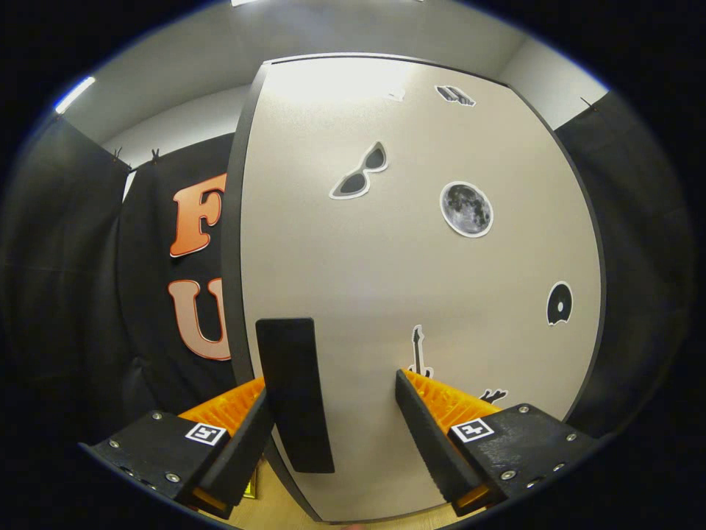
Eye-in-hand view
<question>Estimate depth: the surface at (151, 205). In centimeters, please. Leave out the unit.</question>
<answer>63.1</answer>
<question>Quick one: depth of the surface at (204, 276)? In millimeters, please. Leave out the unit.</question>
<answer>602</answer>
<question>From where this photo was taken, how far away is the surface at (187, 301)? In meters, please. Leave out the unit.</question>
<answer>0.593</answer>
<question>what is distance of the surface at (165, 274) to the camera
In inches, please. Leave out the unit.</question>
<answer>23.6</answer>
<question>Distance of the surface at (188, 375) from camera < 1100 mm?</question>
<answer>yes</answer>
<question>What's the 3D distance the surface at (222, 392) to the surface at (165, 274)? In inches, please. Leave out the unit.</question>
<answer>18.3</answer>
